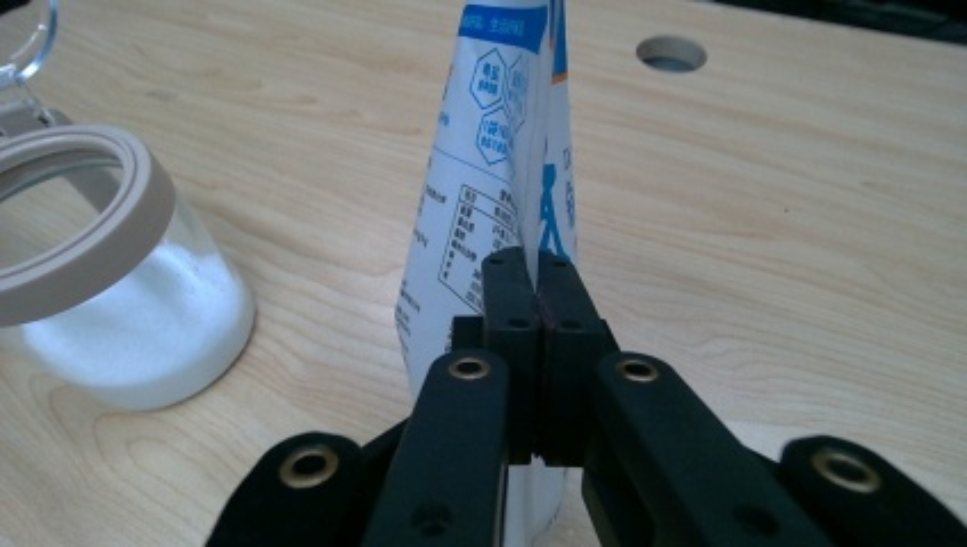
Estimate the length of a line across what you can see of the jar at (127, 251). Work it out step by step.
Physical size ~ 11.0 cm
Endpoints: (127, 133), (127, 406)
Size in the image = 406 - 133 = 273 px
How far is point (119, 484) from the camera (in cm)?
19.7
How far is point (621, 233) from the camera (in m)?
0.262
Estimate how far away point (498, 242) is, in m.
0.127
